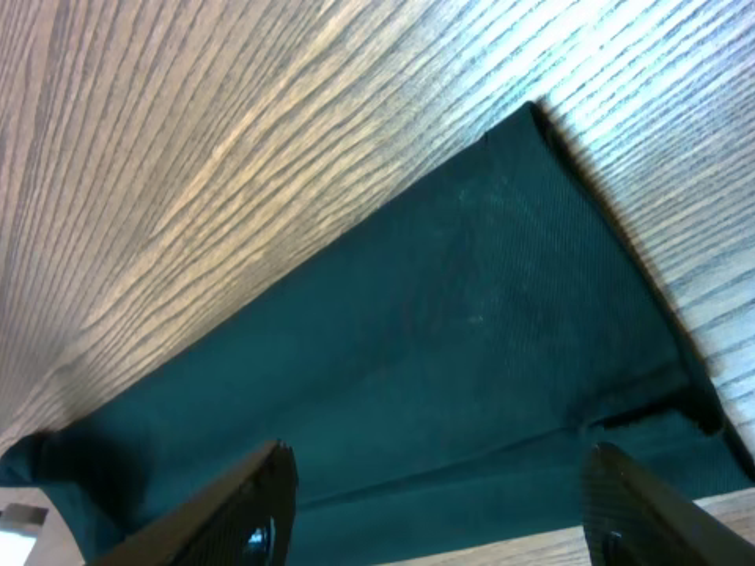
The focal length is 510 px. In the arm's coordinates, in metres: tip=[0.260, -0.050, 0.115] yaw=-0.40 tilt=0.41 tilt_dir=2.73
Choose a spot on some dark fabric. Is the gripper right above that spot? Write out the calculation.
Dark fabric: at (463, 346)
Going straight down, the gripper lands at: (556, 262)
Offset right in the image ~ -0.037 m
Offset up in the image ~ -0.048 m
Image right, in the arm's axes = (cos(yaw), sin(yaw)) = (cos(-0.40), sin(-0.40)) = (0.921, -0.389)
Image up, in the arm's axes = (-sin(yaw), cos(yaw)) = (0.389, 0.921)
Move = offset right * image right + offset up * image up = -0.037 * (0.921, -0.389) + (-0.048) * (0.389, 0.921) = (-0.053, -0.030) m
New position = tip + move = (0.260, -0.050) + (-0.053, -0.030) = (0.207, -0.080) m
Distance to move = sqrt((-0.053)**2 + (-0.030)**2) = 0.061 m
Lined up (within 0.02 m)? 0.061 >= 0.02, so no
